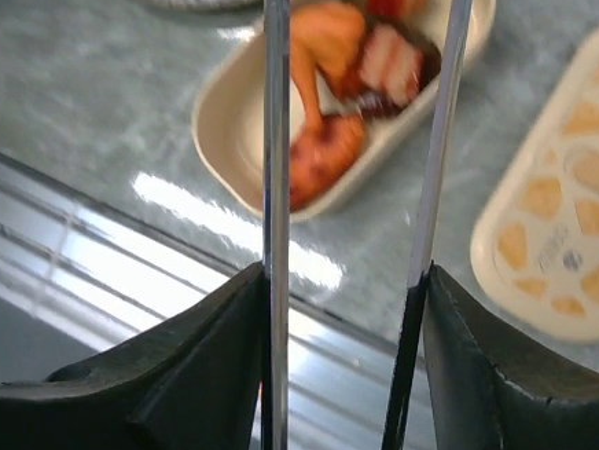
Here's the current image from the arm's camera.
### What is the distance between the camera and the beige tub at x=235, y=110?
approximately 35.0 centimetres

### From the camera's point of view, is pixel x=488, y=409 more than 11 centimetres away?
nope

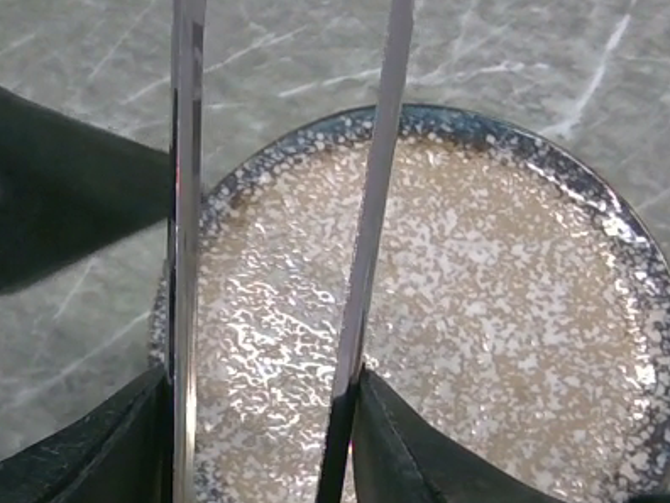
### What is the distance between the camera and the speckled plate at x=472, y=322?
approximately 36.0 centimetres

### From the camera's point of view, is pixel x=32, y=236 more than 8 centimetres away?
yep

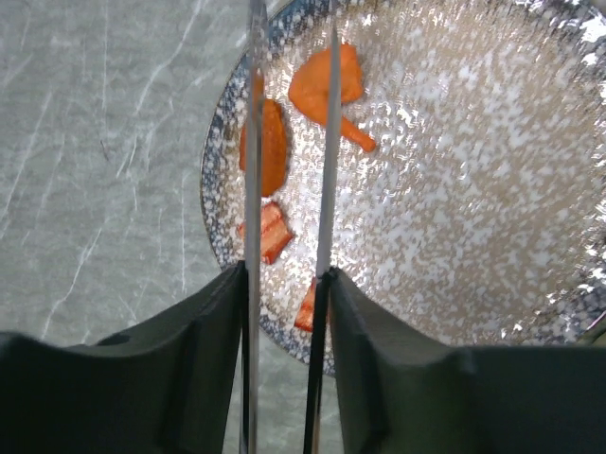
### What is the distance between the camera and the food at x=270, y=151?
approximately 25.0 centimetres

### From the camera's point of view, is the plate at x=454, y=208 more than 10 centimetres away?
yep

